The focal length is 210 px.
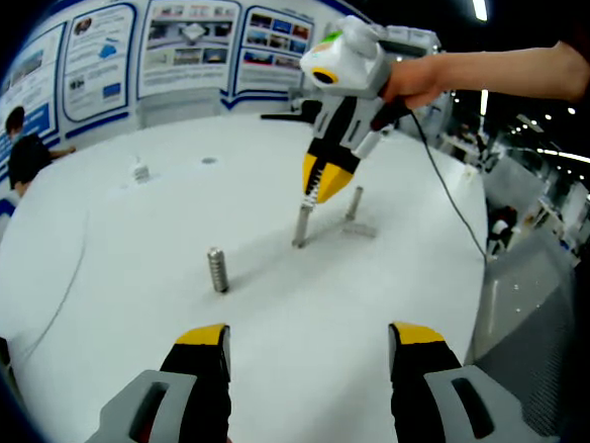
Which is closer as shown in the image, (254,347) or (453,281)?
(254,347)

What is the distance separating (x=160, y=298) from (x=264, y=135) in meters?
0.646

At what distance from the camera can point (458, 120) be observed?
12.024 feet

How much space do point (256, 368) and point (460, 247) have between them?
417 mm

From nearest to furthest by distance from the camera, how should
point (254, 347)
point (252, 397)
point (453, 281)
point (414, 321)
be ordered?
point (252, 397) → point (254, 347) → point (414, 321) → point (453, 281)

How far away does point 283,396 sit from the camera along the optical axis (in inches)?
5.24

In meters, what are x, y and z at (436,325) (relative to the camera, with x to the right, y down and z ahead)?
(0.172, 0.127, 0.197)

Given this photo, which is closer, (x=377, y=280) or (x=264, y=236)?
(x=377, y=280)

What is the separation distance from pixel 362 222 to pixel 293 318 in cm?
21.5

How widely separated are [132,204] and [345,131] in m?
0.360

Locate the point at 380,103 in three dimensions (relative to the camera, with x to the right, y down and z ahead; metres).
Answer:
(0.083, -0.118, 0.178)

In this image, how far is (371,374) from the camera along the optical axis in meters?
0.153

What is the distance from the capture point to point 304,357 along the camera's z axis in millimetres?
166

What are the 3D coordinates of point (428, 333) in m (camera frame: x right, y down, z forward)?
(0.064, 0.054, 0.078)

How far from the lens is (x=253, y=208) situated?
0.338 m

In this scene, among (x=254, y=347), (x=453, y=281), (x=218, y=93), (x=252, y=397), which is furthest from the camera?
(x=218, y=93)

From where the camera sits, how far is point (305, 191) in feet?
0.821

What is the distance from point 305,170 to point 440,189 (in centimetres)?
57.5

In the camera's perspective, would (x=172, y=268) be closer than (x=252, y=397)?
No

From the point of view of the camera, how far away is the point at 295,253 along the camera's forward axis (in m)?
0.273

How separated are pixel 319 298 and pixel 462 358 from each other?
0.198 m

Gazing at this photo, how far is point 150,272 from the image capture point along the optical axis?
20.8cm

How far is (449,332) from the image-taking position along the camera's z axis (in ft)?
0.615
